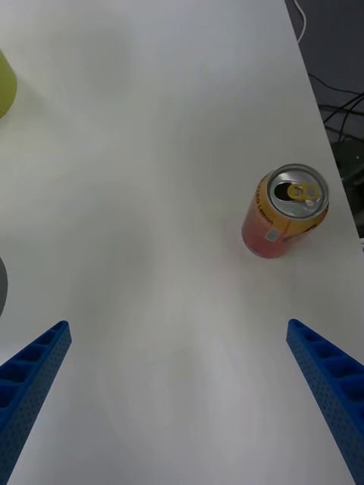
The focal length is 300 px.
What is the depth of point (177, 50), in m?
0.47
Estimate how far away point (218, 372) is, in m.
0.34
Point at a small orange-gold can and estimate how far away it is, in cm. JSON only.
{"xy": [285, 212], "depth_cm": 25.6}
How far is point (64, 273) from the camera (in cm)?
38.1
